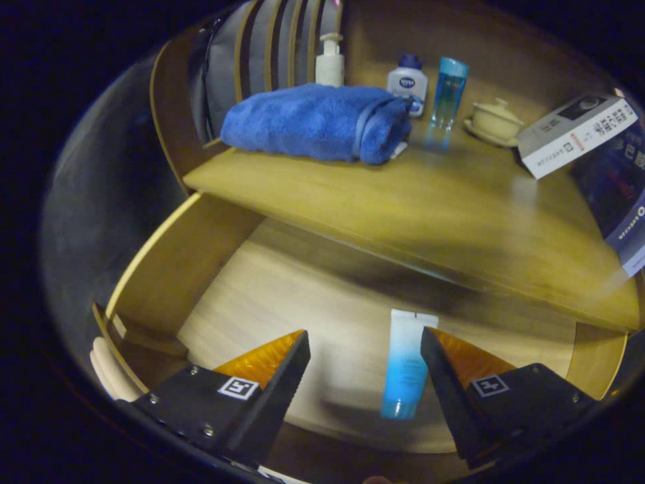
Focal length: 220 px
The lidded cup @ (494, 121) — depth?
Approximately 170 millimeters.

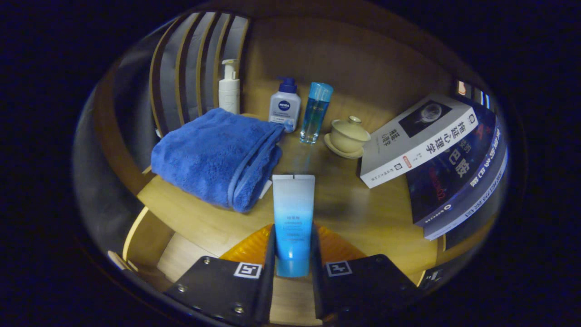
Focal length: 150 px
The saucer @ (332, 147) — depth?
Approximately 272 millimeters.

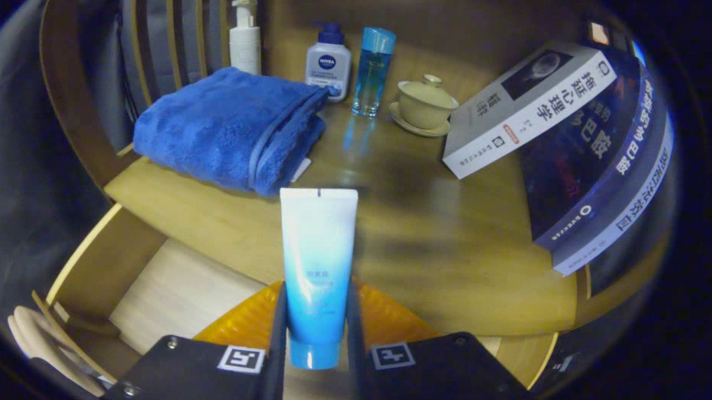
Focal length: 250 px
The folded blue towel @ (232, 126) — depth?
Approximately 165 millimeters.

